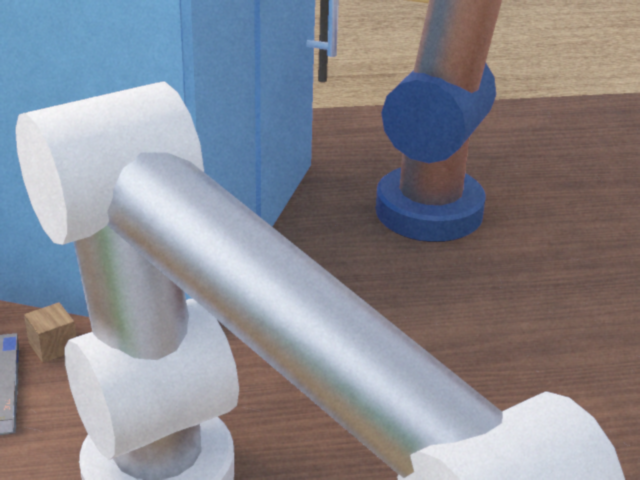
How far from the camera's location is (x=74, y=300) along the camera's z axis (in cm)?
104.5

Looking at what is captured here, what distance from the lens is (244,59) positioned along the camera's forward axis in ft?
3.311

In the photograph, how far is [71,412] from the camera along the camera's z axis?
3.070 ft

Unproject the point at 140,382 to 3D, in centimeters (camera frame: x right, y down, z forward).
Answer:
(-13.0, 10.3, 76.0)

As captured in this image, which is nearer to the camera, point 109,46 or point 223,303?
point 223,303

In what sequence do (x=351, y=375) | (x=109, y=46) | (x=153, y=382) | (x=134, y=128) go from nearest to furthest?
(x=351, y=375)
(x=134, y=128)
(x=153, y=382)
(x=109, y=46)

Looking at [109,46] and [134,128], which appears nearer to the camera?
[134,128]

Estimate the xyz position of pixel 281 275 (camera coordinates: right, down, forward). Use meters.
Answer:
(-0.025, 0.023, 0.674)

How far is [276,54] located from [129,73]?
0.241m

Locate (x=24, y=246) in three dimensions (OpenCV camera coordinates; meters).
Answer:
(-0.289, 0.006, 1.023)

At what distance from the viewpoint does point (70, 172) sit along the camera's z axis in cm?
69.0

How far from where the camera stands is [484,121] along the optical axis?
1.439m

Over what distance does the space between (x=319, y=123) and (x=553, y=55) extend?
7.008ft

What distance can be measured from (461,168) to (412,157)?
6.6 cm

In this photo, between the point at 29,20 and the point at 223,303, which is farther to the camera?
the point at 29,20

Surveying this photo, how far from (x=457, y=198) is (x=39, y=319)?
48.4cm

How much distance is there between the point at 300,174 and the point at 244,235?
0.595 m

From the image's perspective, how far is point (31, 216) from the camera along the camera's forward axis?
1.000m

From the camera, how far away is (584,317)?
1074 millimetres

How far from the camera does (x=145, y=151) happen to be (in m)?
0.715

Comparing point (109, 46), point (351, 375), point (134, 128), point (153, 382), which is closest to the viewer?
point (351, 375)

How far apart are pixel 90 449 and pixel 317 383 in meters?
0.277

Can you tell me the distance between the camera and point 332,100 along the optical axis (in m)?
3.051
